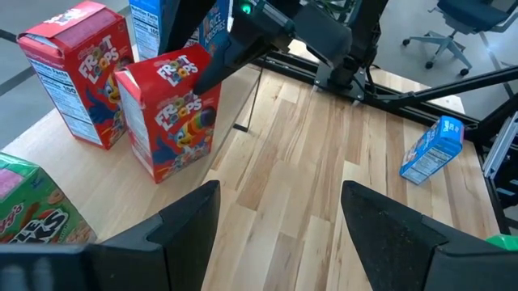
TCP to the green box at (40, 217) along tool axis: 3.5 centimetres
TCP to the red cereal box at (170, 114) along tool axis: 10.6 centimetres
gripper lateral delta to the green box at (40, 217): left 14.2 centimetres
the red cereal box at (170, 114) lateral offset: left 8.2 centimetres
